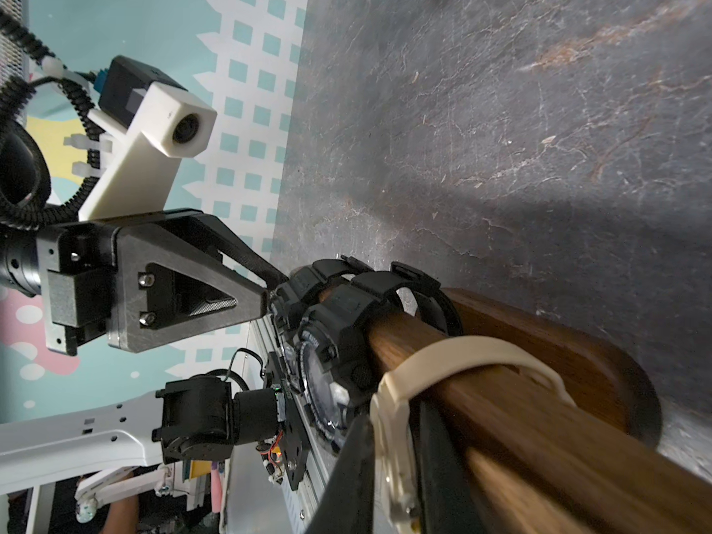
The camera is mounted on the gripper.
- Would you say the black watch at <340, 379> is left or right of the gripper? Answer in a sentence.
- The black watch at <340, 379> lies to the gripper's left.
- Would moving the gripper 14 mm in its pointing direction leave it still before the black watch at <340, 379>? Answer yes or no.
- yes
